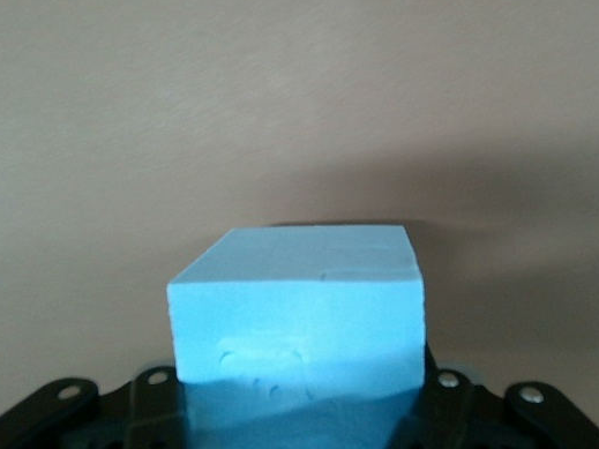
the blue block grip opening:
60 mm
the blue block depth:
106 mm
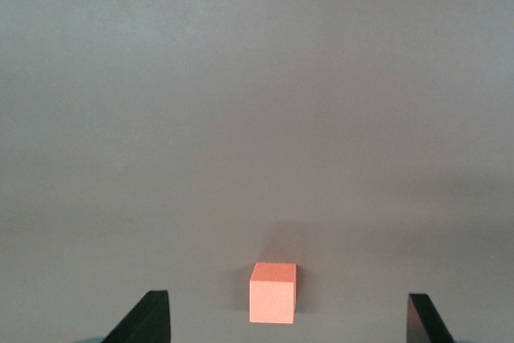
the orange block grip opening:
60 mm
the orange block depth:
549 mm
